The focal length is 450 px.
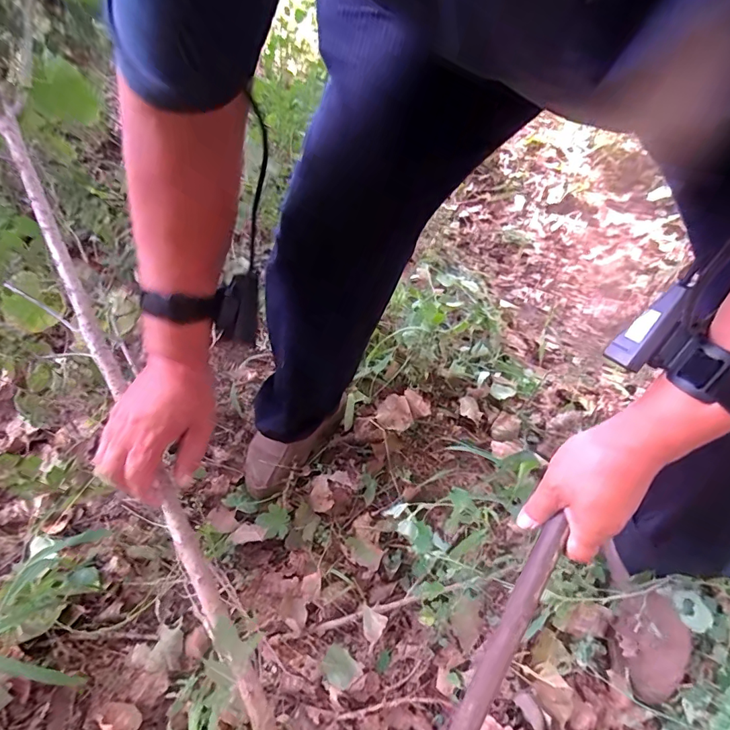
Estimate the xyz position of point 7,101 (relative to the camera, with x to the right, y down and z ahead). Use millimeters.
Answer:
(-378, -273, 478)

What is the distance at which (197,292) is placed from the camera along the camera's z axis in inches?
16.00

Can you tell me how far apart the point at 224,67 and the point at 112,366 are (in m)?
0.29

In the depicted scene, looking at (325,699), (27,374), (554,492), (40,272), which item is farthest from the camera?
(40,272)

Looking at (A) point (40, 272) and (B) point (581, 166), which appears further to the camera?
(B) point (581, 166)

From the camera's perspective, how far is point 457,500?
73.9 cm

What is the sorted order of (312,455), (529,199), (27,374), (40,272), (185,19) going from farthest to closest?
1. (529,199)
2. (312,455)
3. (40,272)
4. (27,374)
5. (185,19)

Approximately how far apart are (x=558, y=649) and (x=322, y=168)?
65.8 cm

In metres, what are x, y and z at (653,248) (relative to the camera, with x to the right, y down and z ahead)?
(1.049, -0.411, 1.755)

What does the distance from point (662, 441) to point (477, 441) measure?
498 mm

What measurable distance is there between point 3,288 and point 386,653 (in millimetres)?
634

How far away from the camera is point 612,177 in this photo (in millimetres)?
2190

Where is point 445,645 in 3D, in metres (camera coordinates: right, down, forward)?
(0.108, 0.378, 0.569)

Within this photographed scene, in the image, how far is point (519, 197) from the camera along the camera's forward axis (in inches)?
78.65

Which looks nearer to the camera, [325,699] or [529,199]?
[325,699]

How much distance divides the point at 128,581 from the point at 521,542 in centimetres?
59.1

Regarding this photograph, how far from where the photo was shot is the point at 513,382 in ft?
2.93

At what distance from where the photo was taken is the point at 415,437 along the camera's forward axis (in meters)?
0.81

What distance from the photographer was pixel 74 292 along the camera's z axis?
17.45 inches

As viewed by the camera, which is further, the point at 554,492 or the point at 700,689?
the point at 700,689

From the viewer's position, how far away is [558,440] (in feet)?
2.58

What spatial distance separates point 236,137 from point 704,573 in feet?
2.24

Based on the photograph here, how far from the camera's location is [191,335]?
40.2cm
